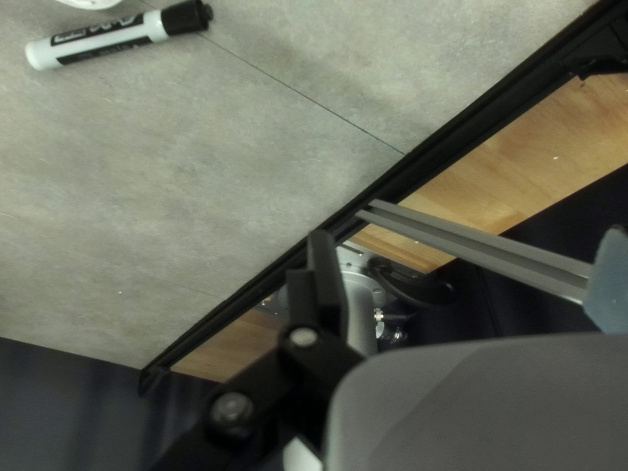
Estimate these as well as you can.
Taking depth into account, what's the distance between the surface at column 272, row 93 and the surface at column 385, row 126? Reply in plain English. I'd say 86 mm.
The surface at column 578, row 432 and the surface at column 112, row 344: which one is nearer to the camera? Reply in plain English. The nearer one is the surface at column 578, row 432.
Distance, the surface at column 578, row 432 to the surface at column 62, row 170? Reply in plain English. 422 mm or so.
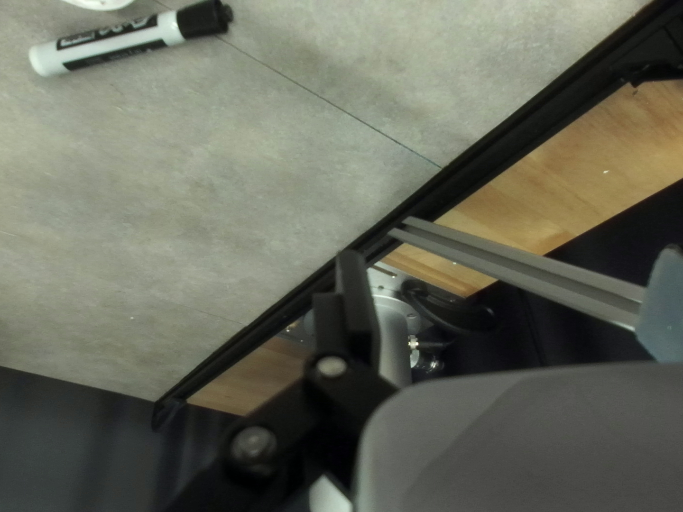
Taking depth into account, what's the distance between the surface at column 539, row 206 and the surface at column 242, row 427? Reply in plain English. I'd say 376 mm.
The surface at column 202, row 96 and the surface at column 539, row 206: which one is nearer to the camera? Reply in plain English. The nearer one is the surface at column 202, row 96.
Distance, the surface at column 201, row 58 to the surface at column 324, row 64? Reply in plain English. 73 mm or so.
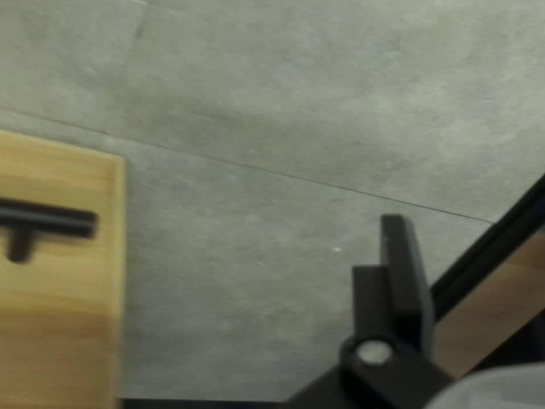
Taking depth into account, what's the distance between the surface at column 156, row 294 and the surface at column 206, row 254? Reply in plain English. I'd say 61 mm.
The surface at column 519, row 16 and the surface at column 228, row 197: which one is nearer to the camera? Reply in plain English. The nearer one is the surface at column 519, row 16.
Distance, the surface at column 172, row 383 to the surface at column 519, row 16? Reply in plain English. 456 mm or so.
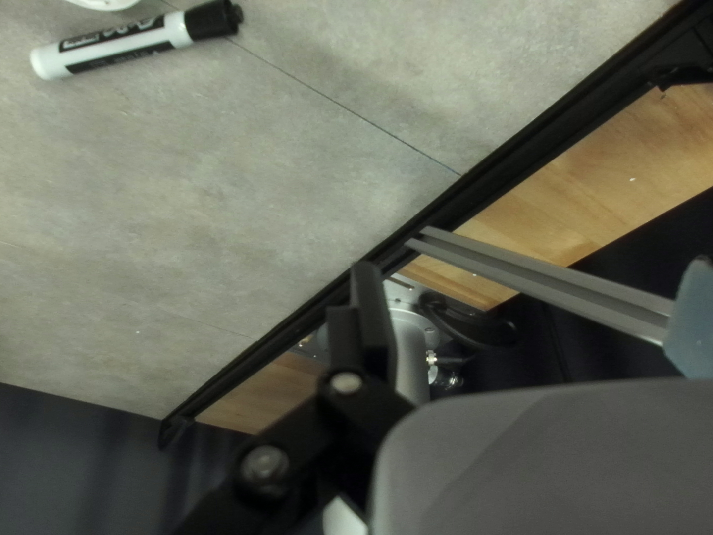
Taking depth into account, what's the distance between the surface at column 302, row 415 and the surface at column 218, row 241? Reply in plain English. I'd say 353 mm.
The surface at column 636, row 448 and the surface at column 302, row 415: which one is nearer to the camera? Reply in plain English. The nearer one is the surface at column 636, row 448.
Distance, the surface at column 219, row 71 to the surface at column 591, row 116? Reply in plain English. 210 mm or so.
